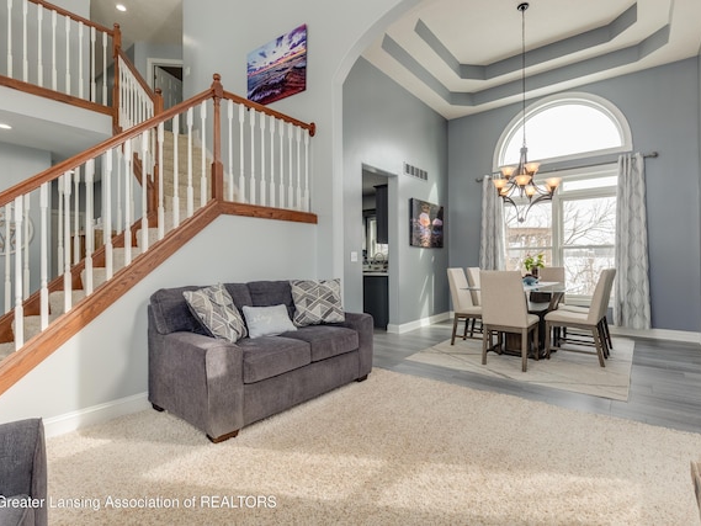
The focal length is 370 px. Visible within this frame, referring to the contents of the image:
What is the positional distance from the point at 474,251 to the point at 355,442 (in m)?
5.21

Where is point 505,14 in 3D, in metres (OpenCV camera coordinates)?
(1.90, -3.05, 4.54)

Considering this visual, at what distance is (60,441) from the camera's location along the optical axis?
2162 mm

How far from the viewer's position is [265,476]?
1.82m

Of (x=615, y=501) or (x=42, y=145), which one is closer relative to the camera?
(x=615, y=501)

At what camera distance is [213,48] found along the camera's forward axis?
5293mm

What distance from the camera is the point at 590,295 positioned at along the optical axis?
5.73 m

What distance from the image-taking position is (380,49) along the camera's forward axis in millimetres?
4781

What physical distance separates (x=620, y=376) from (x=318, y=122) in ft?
12.5

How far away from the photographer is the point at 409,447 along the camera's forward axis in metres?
2.09

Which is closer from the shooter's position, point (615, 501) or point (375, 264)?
point (615, 501)

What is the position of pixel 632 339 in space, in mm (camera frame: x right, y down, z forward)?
(3727, 1009, 4887)

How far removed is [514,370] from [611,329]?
283cm

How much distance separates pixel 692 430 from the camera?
2288 mm

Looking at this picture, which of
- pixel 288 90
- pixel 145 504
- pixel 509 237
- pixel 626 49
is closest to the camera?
pixel 145 504

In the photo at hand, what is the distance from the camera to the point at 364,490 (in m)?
1.71

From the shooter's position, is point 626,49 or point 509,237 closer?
point 626,49

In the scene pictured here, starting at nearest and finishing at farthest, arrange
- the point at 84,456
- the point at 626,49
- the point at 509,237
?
the point at 84,456, the point at 626,49, the point at 509,237

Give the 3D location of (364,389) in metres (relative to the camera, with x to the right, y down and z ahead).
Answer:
(0.11, 1.03, 3.01)

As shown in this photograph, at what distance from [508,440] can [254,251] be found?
2.51m

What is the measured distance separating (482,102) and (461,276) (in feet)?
10.9

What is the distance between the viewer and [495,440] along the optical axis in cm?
218

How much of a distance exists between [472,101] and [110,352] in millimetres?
6391
